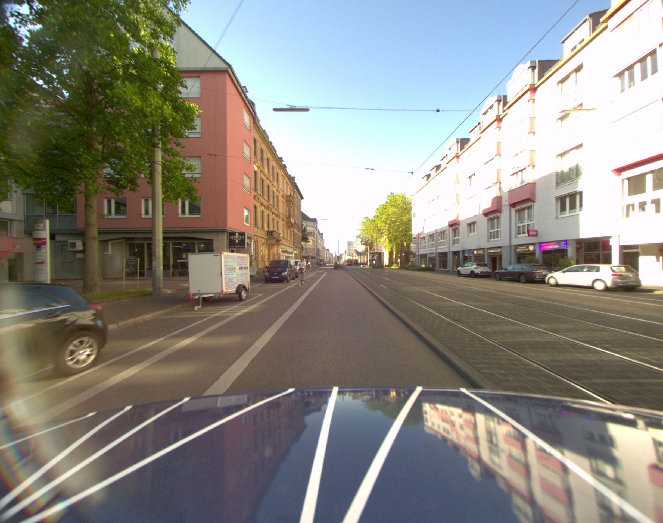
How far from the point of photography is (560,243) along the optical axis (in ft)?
58.5

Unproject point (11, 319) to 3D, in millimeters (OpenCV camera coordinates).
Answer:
(-4062, 739, 3210)

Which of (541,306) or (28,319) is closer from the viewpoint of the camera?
(28,319)

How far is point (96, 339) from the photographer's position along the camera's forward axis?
4.06 m

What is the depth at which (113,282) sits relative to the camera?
18627 millimetres

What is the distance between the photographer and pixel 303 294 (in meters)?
12.7

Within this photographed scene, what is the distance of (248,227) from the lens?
2264 cm

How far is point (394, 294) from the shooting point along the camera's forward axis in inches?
578

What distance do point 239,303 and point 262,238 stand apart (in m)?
17.9

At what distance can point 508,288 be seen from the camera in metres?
20.7

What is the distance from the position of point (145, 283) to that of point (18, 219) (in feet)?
35.6

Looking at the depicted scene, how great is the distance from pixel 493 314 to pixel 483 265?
2776 cm

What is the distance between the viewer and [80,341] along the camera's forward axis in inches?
156

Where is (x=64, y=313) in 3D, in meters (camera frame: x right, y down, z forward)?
(-4.01, 0.78, 3.78)

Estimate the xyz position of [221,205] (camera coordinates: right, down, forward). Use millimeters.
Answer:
(-8074, -4068, 18319)

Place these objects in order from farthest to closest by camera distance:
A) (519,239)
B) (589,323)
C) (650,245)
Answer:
(519,239)
(650,245)
(589,323)

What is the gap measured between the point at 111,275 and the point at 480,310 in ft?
82.0

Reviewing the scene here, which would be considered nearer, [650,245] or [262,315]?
[262,315]

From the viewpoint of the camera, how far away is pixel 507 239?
77.4 feet

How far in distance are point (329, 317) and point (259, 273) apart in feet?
62.6

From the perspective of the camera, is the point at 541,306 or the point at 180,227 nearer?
the point at 541,306

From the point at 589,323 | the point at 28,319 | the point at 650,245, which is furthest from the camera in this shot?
the point at 650,245

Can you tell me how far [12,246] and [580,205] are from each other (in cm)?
3781
